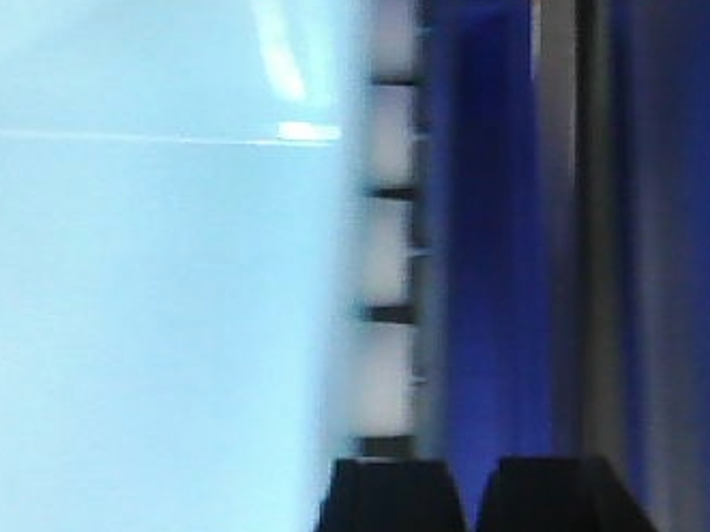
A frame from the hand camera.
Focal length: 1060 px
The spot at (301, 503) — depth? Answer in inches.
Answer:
About 10.3 in from the camera.
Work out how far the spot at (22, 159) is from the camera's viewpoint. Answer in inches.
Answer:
It's roughly 11.4 in from the lens.
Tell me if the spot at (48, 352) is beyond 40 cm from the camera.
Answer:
No.
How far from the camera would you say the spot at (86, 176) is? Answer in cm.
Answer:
28.7 cm or so.
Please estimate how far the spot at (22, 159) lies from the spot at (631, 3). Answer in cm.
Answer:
roughly 17.0 cm
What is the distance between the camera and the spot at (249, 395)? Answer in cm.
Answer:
I'd say 26.8 cm.
